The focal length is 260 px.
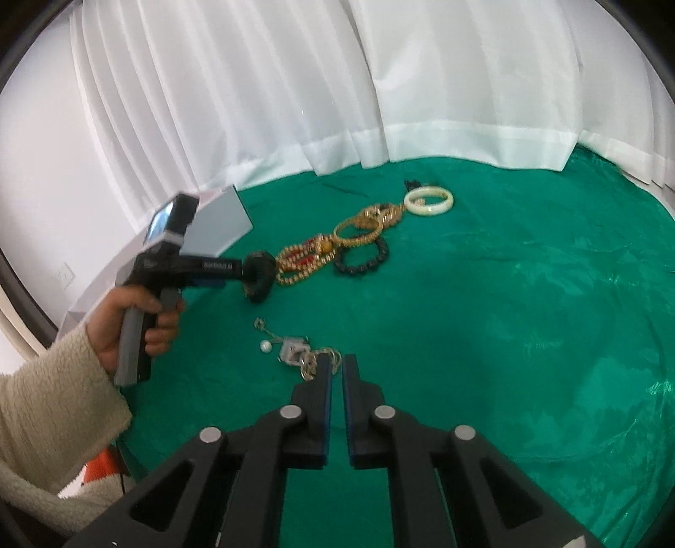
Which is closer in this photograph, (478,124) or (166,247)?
(166,247)

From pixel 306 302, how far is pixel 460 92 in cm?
51.2

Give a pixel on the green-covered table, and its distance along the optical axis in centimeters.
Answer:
[527, 303], 19.1 centimeters

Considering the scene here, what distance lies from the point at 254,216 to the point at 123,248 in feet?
1.17

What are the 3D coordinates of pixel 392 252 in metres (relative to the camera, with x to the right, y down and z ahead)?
(0.070, -0.045, 0.303)

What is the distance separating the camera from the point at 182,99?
0.52m

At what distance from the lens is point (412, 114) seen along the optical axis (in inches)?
17.69

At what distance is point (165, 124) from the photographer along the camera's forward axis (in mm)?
612

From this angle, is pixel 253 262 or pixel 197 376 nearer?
pixel 197 376

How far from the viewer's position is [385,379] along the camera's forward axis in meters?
0.19

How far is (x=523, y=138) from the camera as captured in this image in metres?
0.34

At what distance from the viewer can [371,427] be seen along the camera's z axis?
0.07 m

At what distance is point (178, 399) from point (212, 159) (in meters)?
0.74

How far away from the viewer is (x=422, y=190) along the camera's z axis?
38.1cm

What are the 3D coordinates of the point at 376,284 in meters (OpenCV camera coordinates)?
(0.045, -0.006, 0.271)

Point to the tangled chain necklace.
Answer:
[302, 352]

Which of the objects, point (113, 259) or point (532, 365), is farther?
point (113, 259)

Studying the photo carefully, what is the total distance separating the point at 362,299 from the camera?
0.859 feet

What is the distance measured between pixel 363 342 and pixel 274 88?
2.105ft
